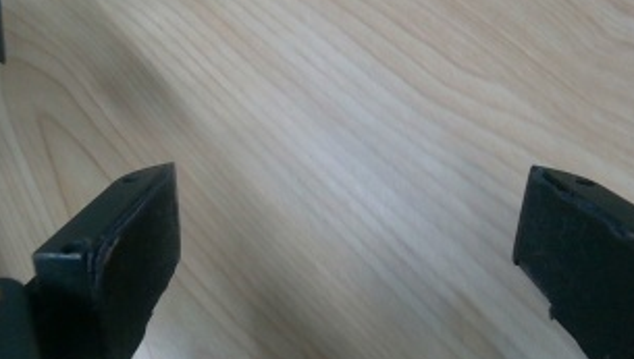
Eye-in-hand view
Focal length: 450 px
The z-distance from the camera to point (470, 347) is 12 cm.
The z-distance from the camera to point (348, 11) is 18 cm.
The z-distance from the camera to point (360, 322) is 12 cm.
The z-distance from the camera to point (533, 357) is 12 cm.
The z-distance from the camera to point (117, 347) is 7 cm.
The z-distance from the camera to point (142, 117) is 16 cm.
